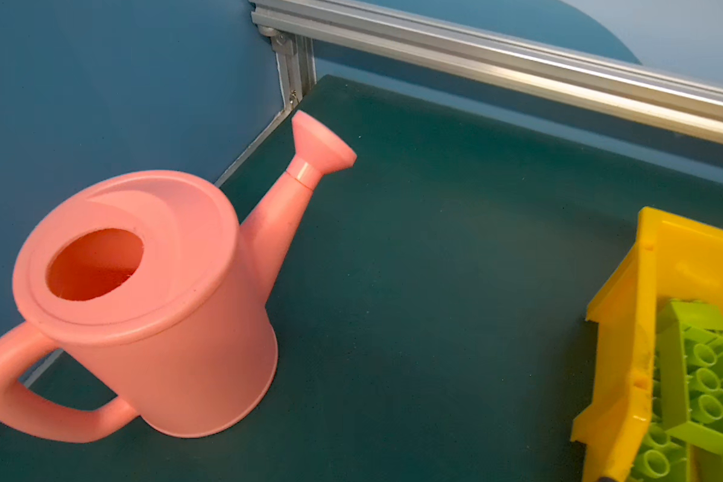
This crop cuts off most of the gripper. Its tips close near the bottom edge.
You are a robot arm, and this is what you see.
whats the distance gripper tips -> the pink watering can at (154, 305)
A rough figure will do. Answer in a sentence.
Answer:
Measured from the fingertips, the pink watering can at (154, 305) is 0.12 m away.
